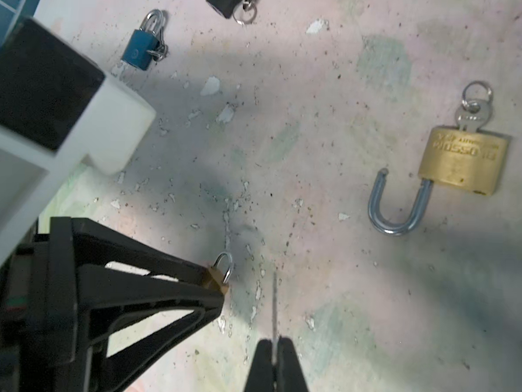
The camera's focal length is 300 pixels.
**Relative to the blue padlock @ <146, 48>, does the brass padlock @ <464, 155> belong to the foreground or the background of the shot?**
The foreground

**Suppose this picture is shown in an ordinary, unmirrored preview. Does the blue padlock @ <146, 48> appear on the right or left side of the brass padlock @ <464, 155>?**
Left

**Is it wrong to say the blue padlock @ <146, 48> isn't to the right of the brass padlock @ <464, 155>?**
No

**Starting at the camera, which would the arm touch after the shorter straight move, the blue padlock @ <146, 48> or the brass padlock @ <464, 155>?**
The brass padlock

